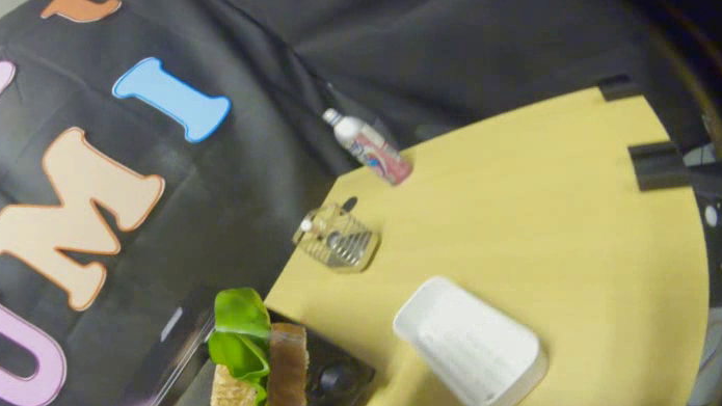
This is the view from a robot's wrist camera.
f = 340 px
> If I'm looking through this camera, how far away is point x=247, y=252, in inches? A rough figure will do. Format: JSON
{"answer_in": 29}
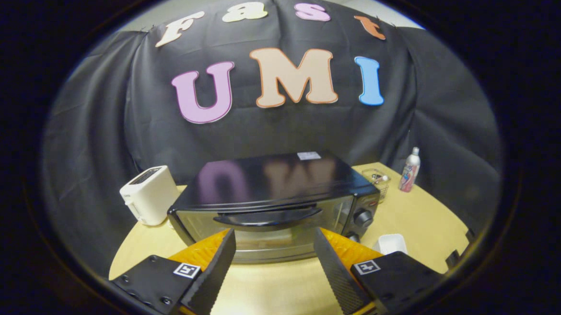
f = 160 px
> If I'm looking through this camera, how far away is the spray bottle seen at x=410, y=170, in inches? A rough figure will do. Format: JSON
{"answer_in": 17}
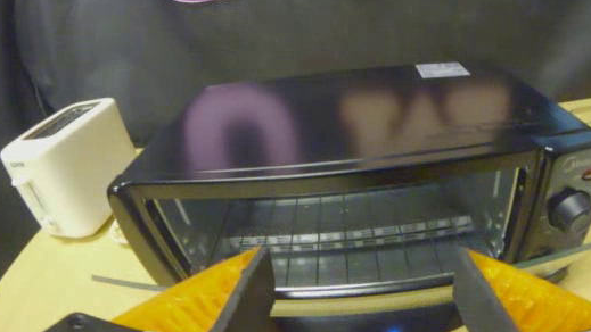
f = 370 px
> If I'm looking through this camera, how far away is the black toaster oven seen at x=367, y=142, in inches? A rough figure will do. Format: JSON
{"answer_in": 9}
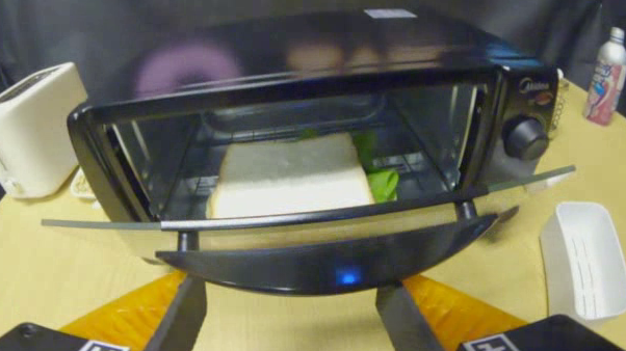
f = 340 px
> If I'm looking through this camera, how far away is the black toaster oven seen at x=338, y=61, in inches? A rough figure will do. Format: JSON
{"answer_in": 8}
